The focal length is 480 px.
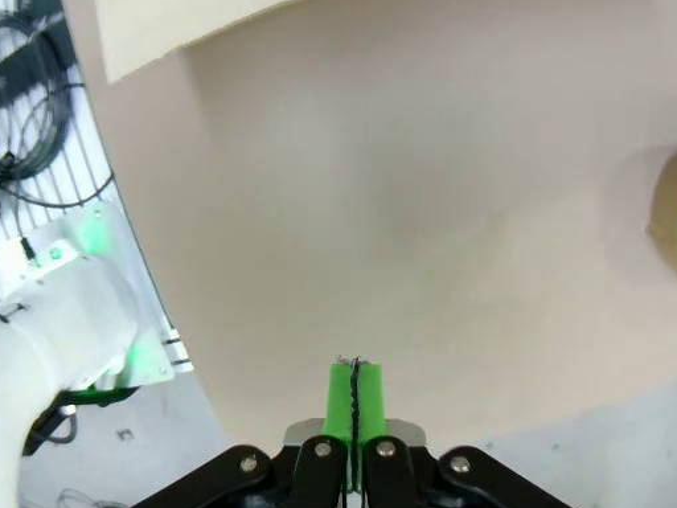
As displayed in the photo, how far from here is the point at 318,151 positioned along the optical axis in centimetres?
34.1

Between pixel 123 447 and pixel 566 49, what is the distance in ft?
5.991

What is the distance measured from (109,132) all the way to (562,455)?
1679 millimetres

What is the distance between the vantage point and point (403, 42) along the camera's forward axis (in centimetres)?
31.2

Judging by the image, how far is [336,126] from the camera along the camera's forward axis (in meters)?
0.334

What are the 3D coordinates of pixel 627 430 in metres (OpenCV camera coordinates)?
(1.030, 0.623, 1.406)

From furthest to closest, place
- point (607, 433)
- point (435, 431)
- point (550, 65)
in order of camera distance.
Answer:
point (607, 433) > point (435, 431) > point (550, 65)

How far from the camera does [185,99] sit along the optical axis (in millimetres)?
338

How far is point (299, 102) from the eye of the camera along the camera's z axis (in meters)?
0.331

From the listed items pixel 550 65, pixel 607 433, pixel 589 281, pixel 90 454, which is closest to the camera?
pixel 550 65

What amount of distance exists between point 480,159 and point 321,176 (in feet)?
0.379

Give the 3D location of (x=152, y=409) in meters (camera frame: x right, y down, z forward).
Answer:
(-0.632, 0.529, 1.491)

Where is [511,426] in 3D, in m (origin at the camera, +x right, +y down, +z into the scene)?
(0.155, 0.154, 0.391)

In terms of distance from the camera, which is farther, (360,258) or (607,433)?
(607,433)

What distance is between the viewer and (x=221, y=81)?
1.088 feet

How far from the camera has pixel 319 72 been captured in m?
0.323

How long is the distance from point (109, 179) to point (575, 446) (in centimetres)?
162.4

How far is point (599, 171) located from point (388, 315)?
199 millimetres

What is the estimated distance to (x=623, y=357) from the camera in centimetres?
36.2

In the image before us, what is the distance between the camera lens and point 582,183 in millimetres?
325

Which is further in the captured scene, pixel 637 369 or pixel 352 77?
pixel 637 369

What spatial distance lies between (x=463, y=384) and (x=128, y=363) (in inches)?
16.76

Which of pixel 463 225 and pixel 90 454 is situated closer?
pixel 463 225
